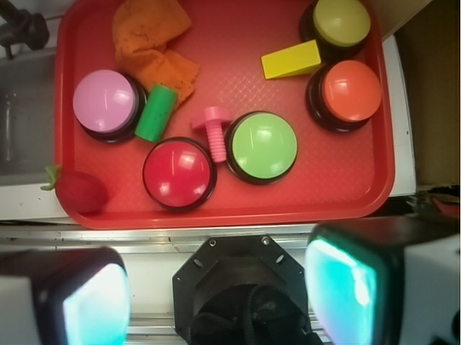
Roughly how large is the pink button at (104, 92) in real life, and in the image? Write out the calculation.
True size ~ 7.0 cm
Edges: (104, 70), (104, 132)
Size in the image = 132 - 70 = 62 px
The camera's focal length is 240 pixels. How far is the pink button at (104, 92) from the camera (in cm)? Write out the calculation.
Depth = focal length * true size / size in the image = 240 * 7.0 / 62 = 27.1 cm
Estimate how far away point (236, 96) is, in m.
0.293
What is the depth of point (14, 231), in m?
0.272
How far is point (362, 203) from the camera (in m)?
0.285
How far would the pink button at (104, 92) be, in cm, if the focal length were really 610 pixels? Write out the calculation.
Depth = focal length * true size / size in the image = 610 * 7.0 / 62 = 68.9 cm
